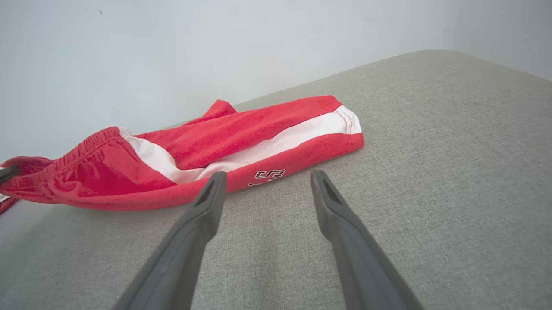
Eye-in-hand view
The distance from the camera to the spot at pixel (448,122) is 204 mm.
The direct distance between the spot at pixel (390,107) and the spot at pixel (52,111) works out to 848 mm.
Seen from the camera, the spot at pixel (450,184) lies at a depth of 157 mm.
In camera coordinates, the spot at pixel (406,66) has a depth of 337 mm.
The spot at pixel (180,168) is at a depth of 238 mm.
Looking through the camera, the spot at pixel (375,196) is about 168 mm away.
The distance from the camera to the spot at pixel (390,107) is 247 mm.
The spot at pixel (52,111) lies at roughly 572 mm from the camera.
